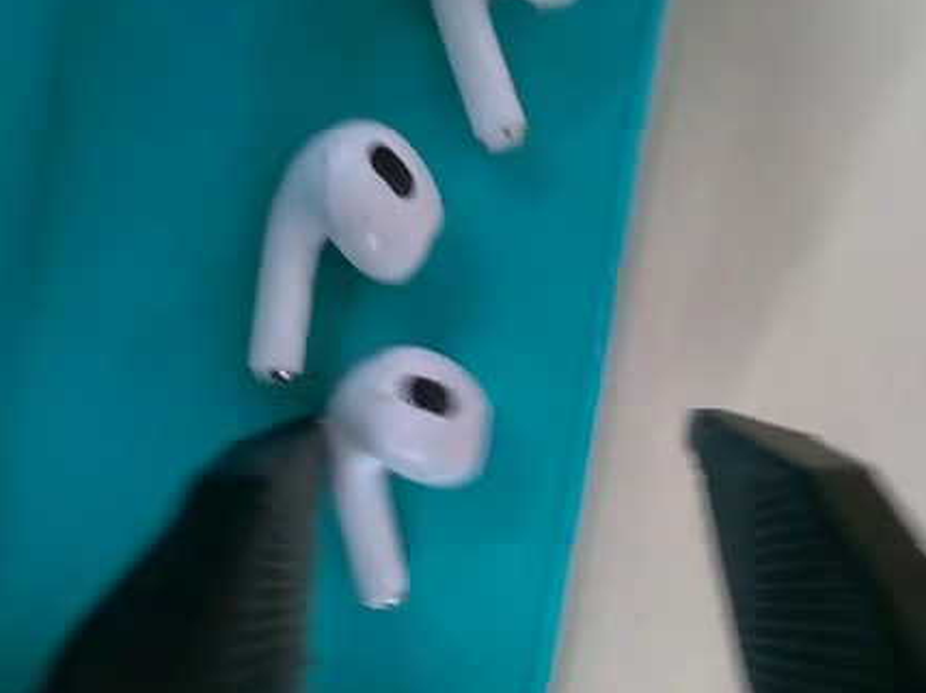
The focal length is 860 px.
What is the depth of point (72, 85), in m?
0.10
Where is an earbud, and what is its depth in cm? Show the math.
Pixel: (357, 188)
Edges: (255, 303), (418, 155)
Span in pixels = √((418 - 255)² + (303 - 155)²) = 220 px
Physical span ≈ 2.6 cm
Distance = focal length × physical span / span in pixels = 860 × 2.6 / 220 = 10.2 cm
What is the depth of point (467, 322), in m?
0.12
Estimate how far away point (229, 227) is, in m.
0.11
